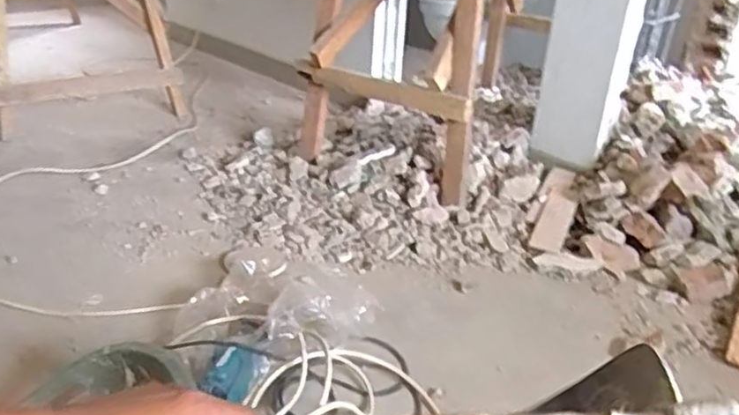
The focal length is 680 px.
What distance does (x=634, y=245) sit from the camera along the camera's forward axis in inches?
67.75

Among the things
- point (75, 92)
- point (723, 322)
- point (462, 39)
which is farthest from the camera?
point (75, 92)

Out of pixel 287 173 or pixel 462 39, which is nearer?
pixel 462 39

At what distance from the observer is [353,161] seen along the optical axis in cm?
194.4

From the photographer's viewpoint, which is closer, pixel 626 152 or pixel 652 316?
pixel 652 316

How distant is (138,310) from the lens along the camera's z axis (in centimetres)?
145.1

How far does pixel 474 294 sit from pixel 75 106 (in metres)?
1.64

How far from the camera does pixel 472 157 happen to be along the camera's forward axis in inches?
77.54

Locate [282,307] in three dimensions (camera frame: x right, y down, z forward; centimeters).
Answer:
(-16.4, 18.8, 126.5)

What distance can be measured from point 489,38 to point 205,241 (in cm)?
161.5

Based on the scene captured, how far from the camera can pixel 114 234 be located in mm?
1733

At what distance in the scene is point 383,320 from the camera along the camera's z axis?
149.2 centimetres

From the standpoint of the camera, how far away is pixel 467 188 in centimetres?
187.5

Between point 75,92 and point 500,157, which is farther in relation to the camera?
point 75,92

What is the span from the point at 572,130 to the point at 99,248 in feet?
4.38

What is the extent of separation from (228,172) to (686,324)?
1323 mm

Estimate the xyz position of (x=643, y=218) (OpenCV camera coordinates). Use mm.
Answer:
(695, 31, 1739)

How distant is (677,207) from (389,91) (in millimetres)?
820

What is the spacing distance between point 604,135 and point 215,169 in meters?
1.15

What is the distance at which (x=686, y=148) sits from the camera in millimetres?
1839

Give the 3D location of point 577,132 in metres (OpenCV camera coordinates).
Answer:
(0.596, -0.213, 1.978)

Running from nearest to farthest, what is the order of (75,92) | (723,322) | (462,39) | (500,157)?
(723,322)
(462,39)
(500,157)
(75,92)

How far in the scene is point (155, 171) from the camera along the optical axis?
2066 mm
